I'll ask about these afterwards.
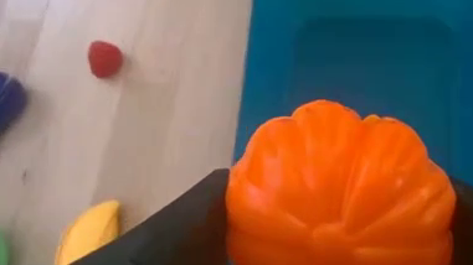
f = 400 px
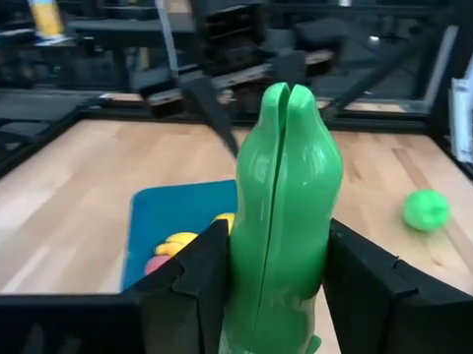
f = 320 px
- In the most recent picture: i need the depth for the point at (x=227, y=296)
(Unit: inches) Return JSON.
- {"answer_in": 3.5}
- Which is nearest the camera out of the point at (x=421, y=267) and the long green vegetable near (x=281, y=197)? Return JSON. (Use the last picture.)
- {"answer": "long green vegetable near (x=281, y=197)"}
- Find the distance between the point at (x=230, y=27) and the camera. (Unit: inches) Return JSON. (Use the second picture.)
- {"answer_in": 10.1}
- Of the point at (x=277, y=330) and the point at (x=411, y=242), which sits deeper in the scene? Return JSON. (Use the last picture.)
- {"answer": "point at (x=411, y=242)"}
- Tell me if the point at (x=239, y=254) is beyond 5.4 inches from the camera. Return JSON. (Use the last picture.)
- {"answer": false}
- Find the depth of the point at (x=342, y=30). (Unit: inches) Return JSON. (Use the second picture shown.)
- {"answer_in": 10.9}
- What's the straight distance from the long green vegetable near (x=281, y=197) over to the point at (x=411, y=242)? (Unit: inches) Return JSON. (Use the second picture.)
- {"answer_in": 13.7}
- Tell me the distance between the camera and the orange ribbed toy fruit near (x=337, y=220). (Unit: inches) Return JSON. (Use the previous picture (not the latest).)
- {"answer_in": 3.2}
